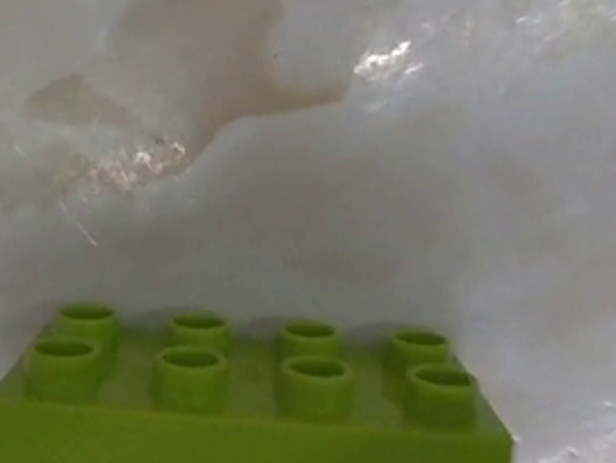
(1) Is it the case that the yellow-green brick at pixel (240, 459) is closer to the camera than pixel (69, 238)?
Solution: Yes.
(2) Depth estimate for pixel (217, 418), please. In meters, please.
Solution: That's 0.109 meters.
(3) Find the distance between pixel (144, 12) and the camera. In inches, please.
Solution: Its depth is about 5.1 inches.
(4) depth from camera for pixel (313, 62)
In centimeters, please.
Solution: About 13.3 centimeters from the camera.
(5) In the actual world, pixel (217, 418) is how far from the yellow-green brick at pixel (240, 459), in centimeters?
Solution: Best guess: 0.6 centimeters.
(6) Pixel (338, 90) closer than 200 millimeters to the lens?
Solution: Yes.
